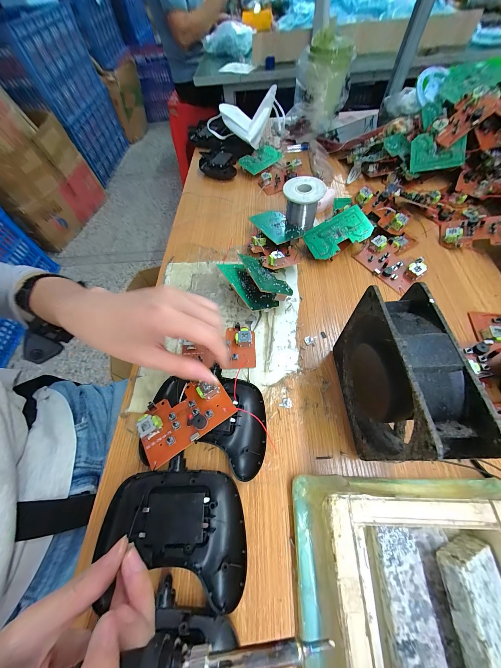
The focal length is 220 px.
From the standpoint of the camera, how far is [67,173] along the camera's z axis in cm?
137.5

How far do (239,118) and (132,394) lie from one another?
601 millimetres

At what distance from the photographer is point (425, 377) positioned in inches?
5.40

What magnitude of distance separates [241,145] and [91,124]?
80.55 inches

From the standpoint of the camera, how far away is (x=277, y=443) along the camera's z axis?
0.754 feet

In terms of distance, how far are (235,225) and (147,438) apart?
34.9cm

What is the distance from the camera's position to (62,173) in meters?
1.354

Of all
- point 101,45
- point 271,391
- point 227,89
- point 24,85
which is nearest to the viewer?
point 271,391

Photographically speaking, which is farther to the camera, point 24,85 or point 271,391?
point 24,85

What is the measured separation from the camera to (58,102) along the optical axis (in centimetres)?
146.1

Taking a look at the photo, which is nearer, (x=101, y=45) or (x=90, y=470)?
(x=90, y=470)

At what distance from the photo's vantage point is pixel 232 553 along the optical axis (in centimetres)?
18.9

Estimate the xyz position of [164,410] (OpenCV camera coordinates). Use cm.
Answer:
(-8.9, 7.9, 23.0)

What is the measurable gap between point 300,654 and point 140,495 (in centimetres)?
16.0

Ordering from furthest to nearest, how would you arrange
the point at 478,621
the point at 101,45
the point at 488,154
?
the point at 101,45
the point at 488,154
the point at 478,621

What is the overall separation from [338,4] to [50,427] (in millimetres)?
1884

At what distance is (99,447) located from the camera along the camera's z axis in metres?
0.306

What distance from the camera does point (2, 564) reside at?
0.197 metres

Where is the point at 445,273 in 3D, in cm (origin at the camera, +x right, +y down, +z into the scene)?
(27.7, -8.6, 31.8)

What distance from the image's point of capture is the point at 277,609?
0.575 feet

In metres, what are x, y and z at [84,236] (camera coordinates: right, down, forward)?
(-1.132, -0.667, 1.529)

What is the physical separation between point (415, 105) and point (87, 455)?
2.700ft
